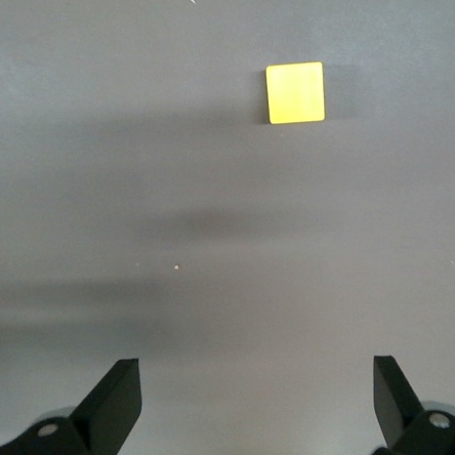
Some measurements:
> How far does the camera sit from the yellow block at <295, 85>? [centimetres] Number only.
34.7
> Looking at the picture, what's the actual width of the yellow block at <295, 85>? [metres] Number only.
0.049
